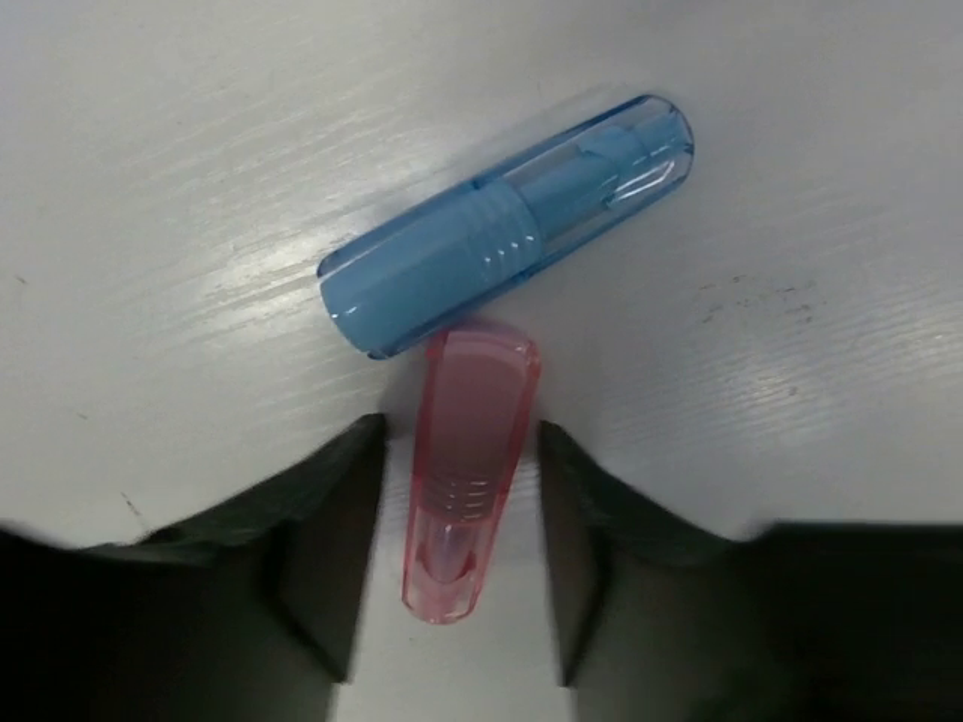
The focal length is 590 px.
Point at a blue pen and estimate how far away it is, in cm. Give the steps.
Position in the image: (410, 277)
Edges: (333, 320), (686, 126)
Size in the image = √((686 - 333)² + (320 - 126)²) = 403 px
Physical size ≈ 8.4 cm
Distance = focal length · physical size / size in the image = 590 · 8.4 / 403 = 12.3 cm
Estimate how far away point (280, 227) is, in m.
0.136
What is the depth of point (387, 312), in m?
0.128
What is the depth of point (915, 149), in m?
0.125
